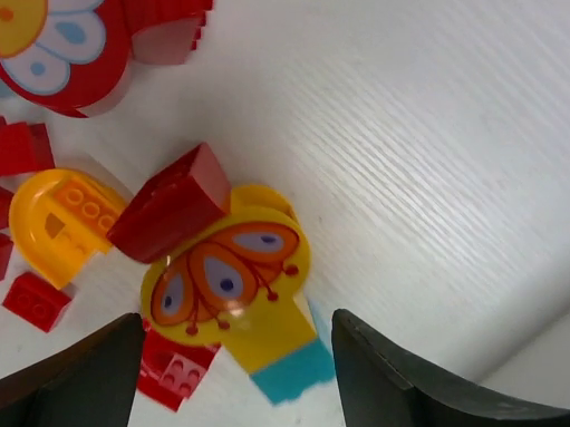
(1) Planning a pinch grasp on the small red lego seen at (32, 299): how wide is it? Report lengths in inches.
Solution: Roughly 0.9 inches.
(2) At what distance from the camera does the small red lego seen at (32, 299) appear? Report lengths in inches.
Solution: Roughly 7.5 inches.
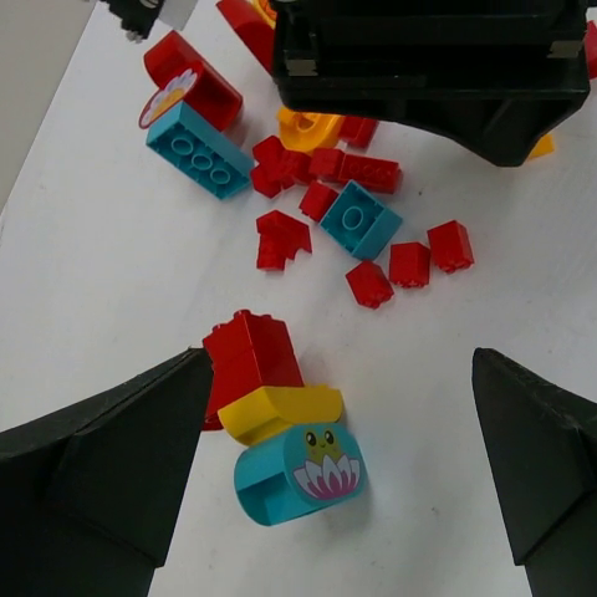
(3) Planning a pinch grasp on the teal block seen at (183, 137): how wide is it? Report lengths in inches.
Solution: Roughly 1.4 inches.
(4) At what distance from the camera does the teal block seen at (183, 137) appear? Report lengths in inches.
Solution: Roughly 11.7 inches.
